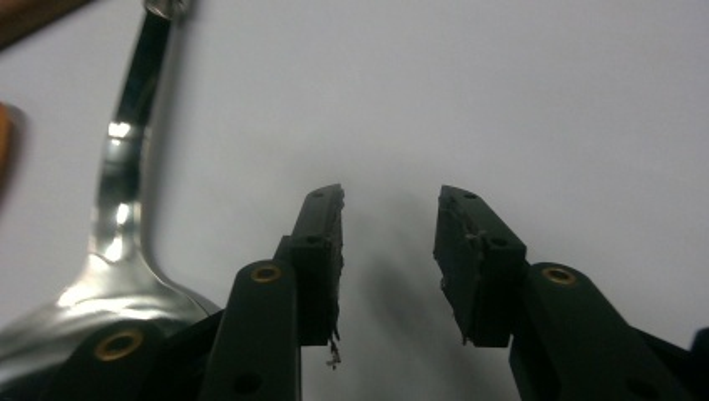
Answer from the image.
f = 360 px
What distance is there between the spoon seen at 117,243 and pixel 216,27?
13.3 cm
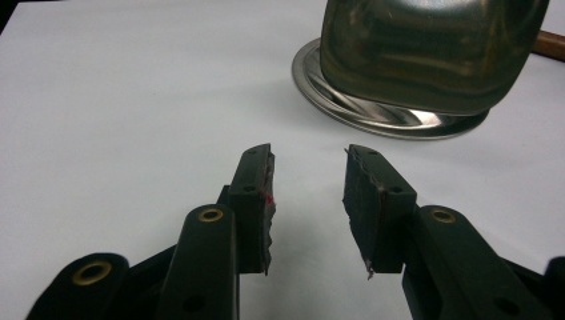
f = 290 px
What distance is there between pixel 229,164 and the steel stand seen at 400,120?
11.2 cm
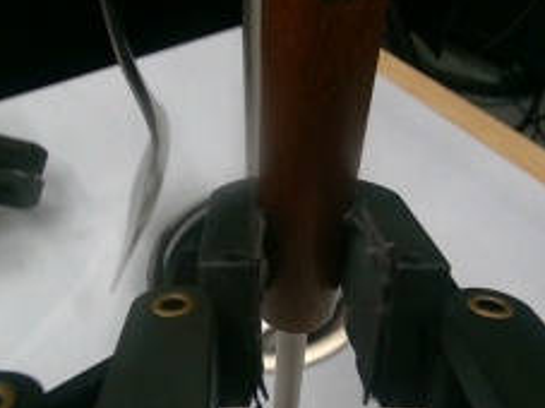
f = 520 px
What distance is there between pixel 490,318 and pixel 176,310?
4.2 cm
